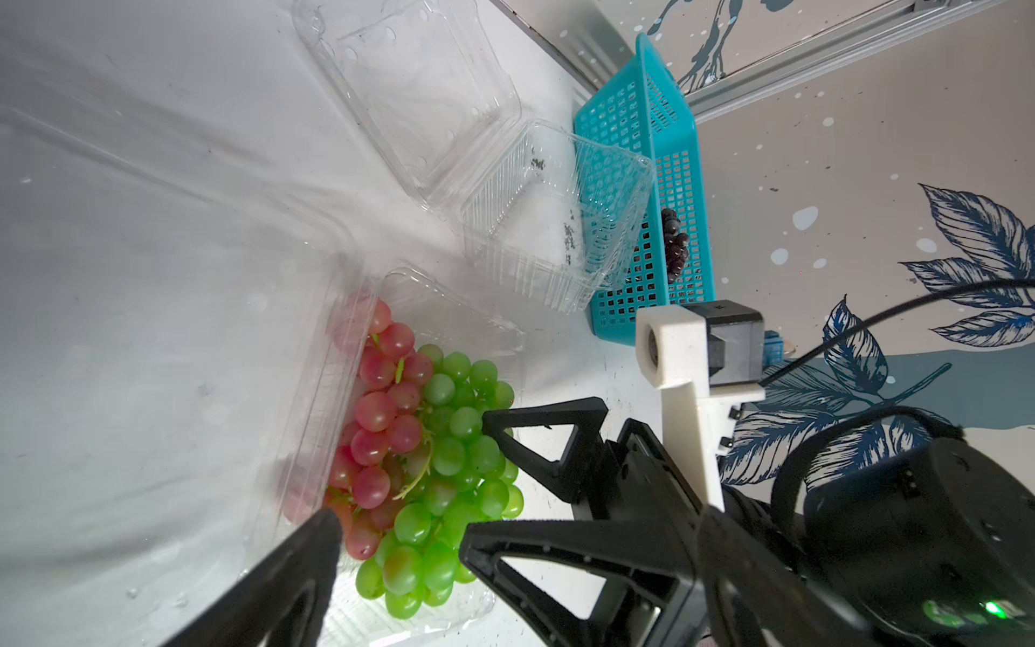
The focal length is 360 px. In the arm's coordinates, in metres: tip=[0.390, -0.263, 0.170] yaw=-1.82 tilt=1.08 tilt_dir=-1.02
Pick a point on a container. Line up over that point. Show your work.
Container: at (551, 217)
Going straight down, the gripper lands at: (279, 465)
Offset right in the image ≈ 0.248 m
Offset up in the image ≈ 0.224 m
Image right, in the arm's axes = (cos(yaw), sin(yaw)) = (cos(-1.82), sin(-1.82)) = (-0.247, -0.969)
Image up, in the arm's axes = (-sin(yaw), cos(yaw)) = (0.969, -0.247)
Move = offset right · image right + offset up · image up = 0.248 · (-0.247, -0.969) + 0.224 · (0.969, -0.247) = (0.156, -0.296) m
Target = tip + move = (0.390, -0.263) + (0.156, -0.296) = (0.546, -0.559) m
Length of the move = √(0.156² + (-0.296)²) = 0.335 m
Lined up before moving (within 0.02 m)? 0.335 ≥ 0.02, so no
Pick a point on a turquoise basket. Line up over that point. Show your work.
Turquoise basket: at (637, 115)
Going straight down, the gripper lands at: (279, 465)
Offset right in the image ≈ 0.272 m
Offset up in the image ≈ 0.316 m
Image right, in the arm's axes = (cos(yaw), sin(yaw)) = (cos(-1.82), sin(-1.82)) = (-0.247, -0.969)
Image up, in the arm's axes = (-sin(yaw), cos(yaw)) = (0.969, -0.247)
Move = offset right · image right + offset up · image up = 0.272 · (-0.247, -0.969) + 0.316 · (0.969, -0.247) = (0.239, -0.342) m
Target = tip + move = (0.390, -0.263) + (0.239, -0.342) = (0.629, -0.605) m
Length of the move = √(0.239² + (-0.342)²) = 0.417 m
Lined up before moving (within 0.02 m)? 0.417 ≥ 0.02, so no
